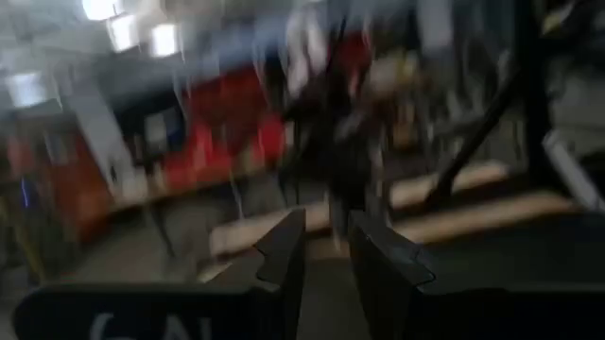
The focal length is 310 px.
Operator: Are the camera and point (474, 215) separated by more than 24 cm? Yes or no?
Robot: yes
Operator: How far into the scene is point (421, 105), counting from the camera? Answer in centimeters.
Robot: approx. 273.3 cm
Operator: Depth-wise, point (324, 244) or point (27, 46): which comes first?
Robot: point (324, 244)
